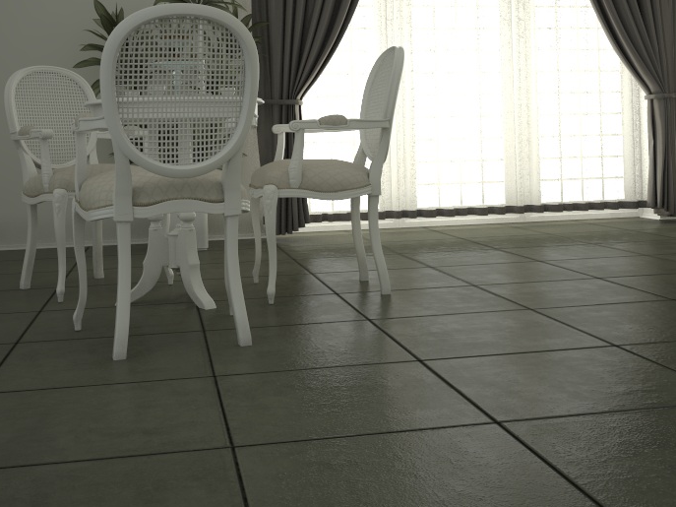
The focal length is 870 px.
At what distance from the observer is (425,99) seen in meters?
6.15

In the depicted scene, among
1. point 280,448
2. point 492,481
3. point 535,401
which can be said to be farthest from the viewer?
point 535,401

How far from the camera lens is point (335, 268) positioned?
14.8 ft

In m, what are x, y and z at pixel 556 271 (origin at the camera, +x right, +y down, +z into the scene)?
(1.04, 0.08, 4.21)

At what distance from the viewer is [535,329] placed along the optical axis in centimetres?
295

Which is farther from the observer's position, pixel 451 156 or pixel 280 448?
pixel 451 156

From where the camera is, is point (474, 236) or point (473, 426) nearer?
point (473, 426)

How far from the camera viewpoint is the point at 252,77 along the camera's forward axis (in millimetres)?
2660

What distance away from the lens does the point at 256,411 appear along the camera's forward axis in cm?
213

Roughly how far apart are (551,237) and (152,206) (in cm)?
356

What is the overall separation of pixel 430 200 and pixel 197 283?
9.87ft

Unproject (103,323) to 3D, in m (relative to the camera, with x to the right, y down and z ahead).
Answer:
(-0.86, 0.25, 3.23)

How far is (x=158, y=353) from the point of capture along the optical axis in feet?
8.96

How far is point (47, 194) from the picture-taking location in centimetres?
370

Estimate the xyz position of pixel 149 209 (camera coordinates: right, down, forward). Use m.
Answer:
(-0.58, -0.14, 2.67)

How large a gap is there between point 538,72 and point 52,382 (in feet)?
15.6

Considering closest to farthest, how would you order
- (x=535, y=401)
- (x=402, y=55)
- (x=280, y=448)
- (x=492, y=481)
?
1. (x=492, y=481)
2. (x=280, y=448)
3. (x=535, y=401)
4. (x=402, y=55)

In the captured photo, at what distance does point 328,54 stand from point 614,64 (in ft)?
7.22

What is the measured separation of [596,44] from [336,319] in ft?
13.6

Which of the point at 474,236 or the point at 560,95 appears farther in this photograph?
the point at 560,95

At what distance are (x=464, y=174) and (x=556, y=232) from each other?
785mm

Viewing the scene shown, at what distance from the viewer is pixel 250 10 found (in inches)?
233

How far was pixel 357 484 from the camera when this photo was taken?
167 centimetres
